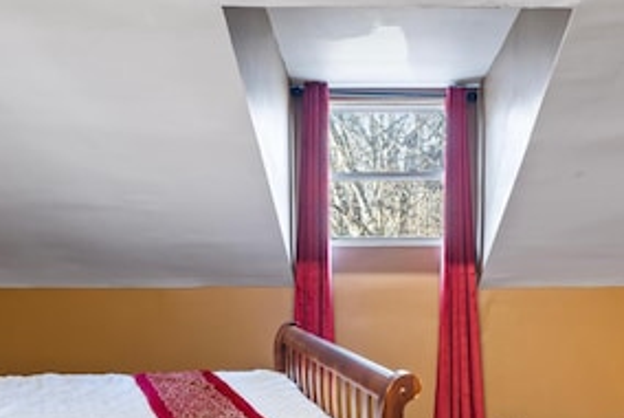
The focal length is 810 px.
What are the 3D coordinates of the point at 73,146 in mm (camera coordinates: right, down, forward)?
(-984, -253, 3421)

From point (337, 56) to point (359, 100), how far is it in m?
0.57

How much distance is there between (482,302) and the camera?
4.45 metres

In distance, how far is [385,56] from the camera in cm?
405

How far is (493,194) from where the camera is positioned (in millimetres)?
4108

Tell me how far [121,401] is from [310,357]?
2.13ft

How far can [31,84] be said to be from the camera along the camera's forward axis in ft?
10.1

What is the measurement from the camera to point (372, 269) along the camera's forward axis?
14.9ft

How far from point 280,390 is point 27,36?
1483 millimetres

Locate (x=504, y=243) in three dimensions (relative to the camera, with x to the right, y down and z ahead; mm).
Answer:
(978, 175, 4044)

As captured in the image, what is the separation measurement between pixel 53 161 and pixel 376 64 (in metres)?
1.68

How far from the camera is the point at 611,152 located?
10.9ft

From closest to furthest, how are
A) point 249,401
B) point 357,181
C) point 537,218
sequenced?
point 249,401
point 537,218
point 357,181

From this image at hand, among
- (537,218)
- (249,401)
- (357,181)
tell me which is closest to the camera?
(249,401)

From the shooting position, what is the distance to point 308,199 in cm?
441

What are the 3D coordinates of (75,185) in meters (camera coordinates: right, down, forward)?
(-1.05, -0.10, 3.67)

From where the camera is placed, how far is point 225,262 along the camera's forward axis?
4280mm

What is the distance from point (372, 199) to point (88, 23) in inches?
89.3

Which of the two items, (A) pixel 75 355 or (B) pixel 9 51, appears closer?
(B) pixel 9 51

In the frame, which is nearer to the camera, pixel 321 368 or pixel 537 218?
pixel 321 368

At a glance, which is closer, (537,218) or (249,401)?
(249,401)

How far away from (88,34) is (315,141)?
1.82m

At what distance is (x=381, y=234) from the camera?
4651 millimetres
